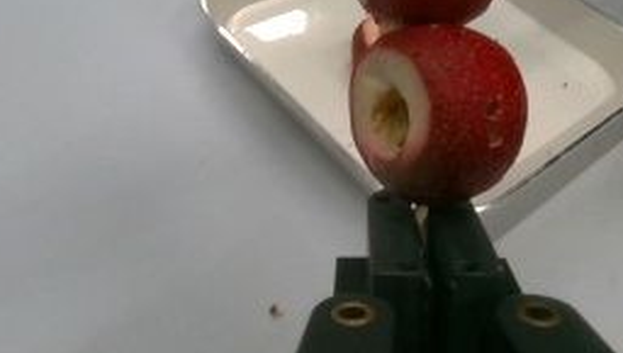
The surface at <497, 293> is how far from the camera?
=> Looks like 2.9 inches.
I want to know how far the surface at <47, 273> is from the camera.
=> That's 6.1 inches.
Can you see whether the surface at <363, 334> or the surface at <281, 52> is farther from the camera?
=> The surface at <281, 52> is further.
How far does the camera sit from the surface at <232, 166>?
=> About 7.2 inches.
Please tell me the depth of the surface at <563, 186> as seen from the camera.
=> Maybe 7.4 inches.
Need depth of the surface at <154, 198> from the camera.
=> About 6.9 inches from the camera.
